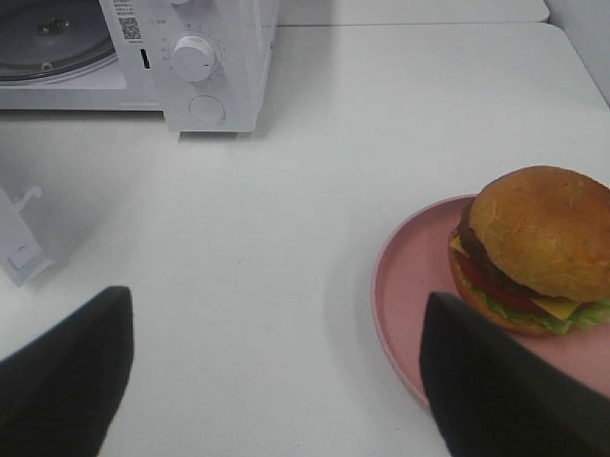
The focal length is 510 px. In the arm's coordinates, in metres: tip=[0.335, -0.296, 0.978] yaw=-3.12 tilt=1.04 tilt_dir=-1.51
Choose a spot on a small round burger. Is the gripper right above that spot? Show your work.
Small round burger: at (538, 246)
Going straight down, the gripper lands: below the image
Offset right in the image: about 0.151 m
Offset up in the image: about 0.119 m
Image right, in the arm's axes = (cos(yaw), sin(yaw)) = (cos(-3.12), sin(-3.12)) = (-1.000, -0.022)
Image up, in the arm's axes = (-sin(yaw), cos(yaw)) = (0.022, -1.000)
Move = offset right * image right + offset up * image up = 0.151 * (-1.000, -0.022) + 0.119 * (0.022, -1.000) = (-0.148, -0.122) m
Goal = tip + move = (0.335, -0.296) + (-0.148, -0.122) = (0.187, -0.418) m
Length of the move = sqrt((-0.148)^2 + (-0.122)^2) = 0.192 m
Lined up (within 0.02 m)? 0.192 >= 0.02, so no
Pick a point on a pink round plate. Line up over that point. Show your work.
Pink round plate: at (409, 304)
Going straight down, the gripper lands: below the image
Offset right in the image: about 0.087 m
Offset up in the image: about 0.123 m
Image right, in the arm's axes = (cos(yaw), sin(yaw)) = (cos(-3.12), sin(-3.12)) = (-1.000, -0.022)
Image up, in the arm's axes = (-sin(yaw), cos(yaw)) = (0.022, -1.000)
Move = offset right * image right + offset up * image up = 0.087 * (-1.000, -0.022) + 0.123 * (0.022, -1.000) = (-0.084, -0.125) m
Goal = tip + move = (0.335, -0.296) + (-0.084, -0.125) = (0.251, -0.421) m
Length of the move = sqrt((-0.084)^2 + (-0.125)^2) = 0.151 m
Already lined up (within 0.02 m)? 0.151 >= 0.02, so no
